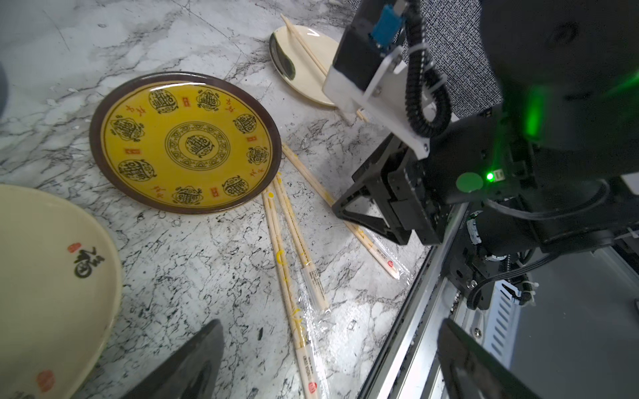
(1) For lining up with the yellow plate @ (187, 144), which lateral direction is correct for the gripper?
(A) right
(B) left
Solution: B
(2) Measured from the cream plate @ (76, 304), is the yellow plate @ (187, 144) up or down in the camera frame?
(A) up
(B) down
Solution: A
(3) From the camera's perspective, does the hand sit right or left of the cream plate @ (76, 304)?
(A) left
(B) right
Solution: B
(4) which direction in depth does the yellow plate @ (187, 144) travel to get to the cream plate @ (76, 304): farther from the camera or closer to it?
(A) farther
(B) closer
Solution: B
